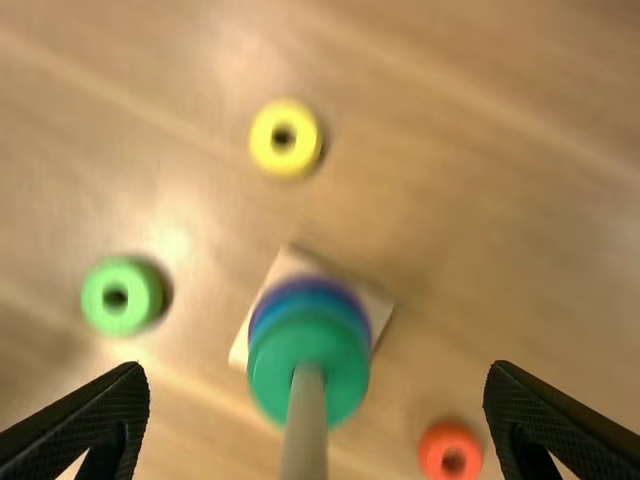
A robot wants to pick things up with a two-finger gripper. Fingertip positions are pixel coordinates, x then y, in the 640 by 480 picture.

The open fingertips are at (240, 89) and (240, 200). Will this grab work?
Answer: No

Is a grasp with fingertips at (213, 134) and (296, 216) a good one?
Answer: No

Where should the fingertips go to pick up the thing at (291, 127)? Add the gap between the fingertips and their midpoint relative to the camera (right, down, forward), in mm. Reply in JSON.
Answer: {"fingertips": [[242, 162], [334, 128]], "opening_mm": 67, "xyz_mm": [-18, -66, 267]}

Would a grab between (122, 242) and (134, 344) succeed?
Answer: Yes

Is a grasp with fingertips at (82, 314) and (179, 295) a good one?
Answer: Yes

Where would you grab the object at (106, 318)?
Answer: [[111, 247], [147, 343]]

